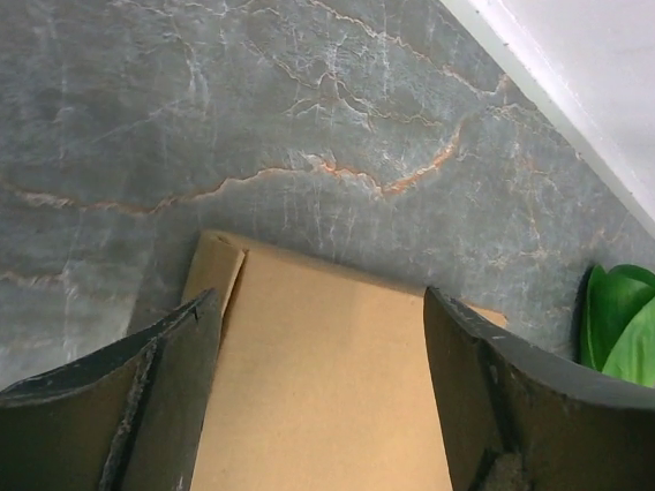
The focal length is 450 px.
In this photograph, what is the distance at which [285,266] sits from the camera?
16.5 cm

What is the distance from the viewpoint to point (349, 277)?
190 mm

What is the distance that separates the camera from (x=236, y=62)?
181mm

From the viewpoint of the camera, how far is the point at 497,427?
88 mm

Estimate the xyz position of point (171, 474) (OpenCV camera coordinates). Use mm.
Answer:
(-34, 50, 99)

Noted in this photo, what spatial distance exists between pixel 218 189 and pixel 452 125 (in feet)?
0.53

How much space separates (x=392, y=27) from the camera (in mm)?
233

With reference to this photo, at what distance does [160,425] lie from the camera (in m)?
0.09

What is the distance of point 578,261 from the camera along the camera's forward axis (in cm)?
43.0

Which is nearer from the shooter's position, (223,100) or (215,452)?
(215,452)

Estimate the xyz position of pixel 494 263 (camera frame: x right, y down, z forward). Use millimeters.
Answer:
(122, 13, 330)

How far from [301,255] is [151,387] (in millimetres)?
121

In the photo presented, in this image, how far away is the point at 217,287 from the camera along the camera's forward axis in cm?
15.8

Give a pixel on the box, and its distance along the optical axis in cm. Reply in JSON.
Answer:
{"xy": [321, 403], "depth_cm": 18.8}

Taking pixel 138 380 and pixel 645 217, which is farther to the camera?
pixel 645 217

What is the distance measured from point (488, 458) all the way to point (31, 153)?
0.507 ft

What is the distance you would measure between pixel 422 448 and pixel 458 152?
0.18m

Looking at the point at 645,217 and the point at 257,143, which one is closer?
the point at 257,143
